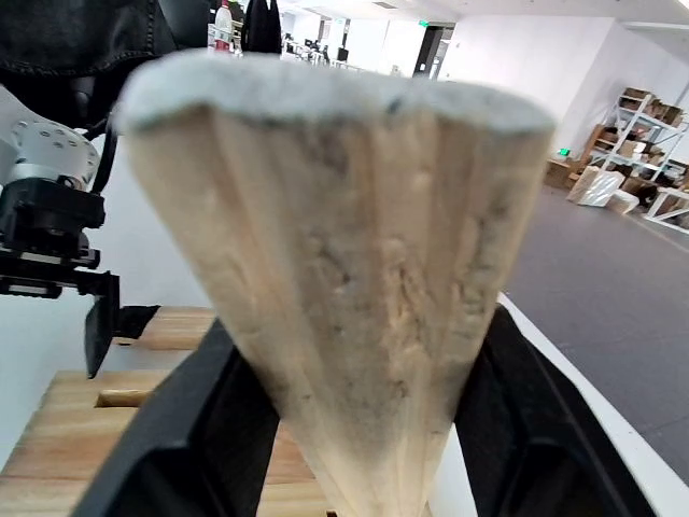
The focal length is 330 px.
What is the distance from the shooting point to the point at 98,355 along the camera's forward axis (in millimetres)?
232

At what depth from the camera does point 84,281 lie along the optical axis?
0.779 feet

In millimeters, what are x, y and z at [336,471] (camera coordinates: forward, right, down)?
(87, -4, 52)

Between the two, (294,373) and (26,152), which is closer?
(294,373)

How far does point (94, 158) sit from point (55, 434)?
7.78 inches

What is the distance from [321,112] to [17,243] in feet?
0.834

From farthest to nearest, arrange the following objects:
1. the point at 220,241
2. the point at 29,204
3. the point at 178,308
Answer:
the point at 178,308
the point at 29,204
the point at 220,241

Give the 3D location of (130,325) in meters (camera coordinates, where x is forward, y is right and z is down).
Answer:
(0.282, -0.190, 0.044)

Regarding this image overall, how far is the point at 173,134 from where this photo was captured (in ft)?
0.140

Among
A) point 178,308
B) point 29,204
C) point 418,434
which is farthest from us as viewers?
point 178,308

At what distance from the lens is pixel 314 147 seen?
43mm

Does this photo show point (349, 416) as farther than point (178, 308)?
No

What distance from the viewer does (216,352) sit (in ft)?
0.197

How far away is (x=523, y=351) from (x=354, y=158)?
0.047m

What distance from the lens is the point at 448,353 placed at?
0.201 feet

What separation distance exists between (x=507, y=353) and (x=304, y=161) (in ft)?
0.162

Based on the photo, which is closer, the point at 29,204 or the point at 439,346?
the point at 439,346

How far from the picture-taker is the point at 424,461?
0.085 metres

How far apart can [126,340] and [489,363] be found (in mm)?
309

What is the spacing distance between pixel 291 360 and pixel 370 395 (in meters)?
0.017

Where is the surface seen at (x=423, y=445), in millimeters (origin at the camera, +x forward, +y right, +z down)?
(79, 17, 41)

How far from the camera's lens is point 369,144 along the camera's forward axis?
44 millimetres

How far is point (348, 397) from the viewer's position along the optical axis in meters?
0.065
